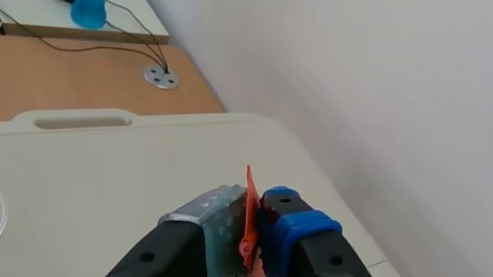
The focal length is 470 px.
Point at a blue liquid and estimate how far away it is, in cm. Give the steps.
Position in the image: (89, 15)
Edge pixels: (72, 4), (104, 4)
Span in pixels = 104 - 72 = 32 px
Real span: about 6.2 cm
Distance from the camera = focal length * real span / span in pixels = 470 * 6.2 / 32 = 91.1 cm
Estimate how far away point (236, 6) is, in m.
0.927
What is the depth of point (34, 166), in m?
0.438
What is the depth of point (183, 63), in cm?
104.6
